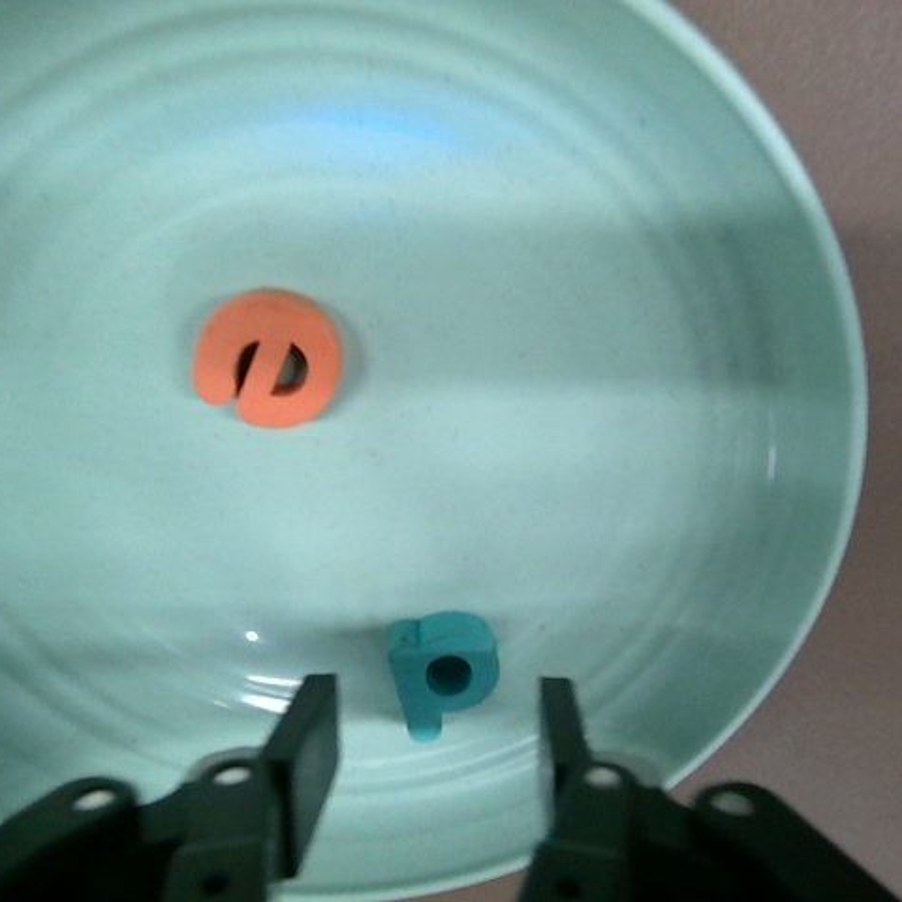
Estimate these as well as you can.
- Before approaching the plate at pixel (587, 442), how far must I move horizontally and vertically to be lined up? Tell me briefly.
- Jog 0.031 m right and 0.063 m up.
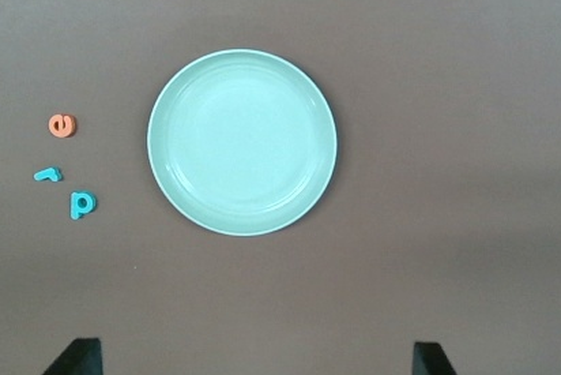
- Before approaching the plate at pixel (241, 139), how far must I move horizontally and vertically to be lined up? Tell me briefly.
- Jog 0.046 m left and 0.035 m up.
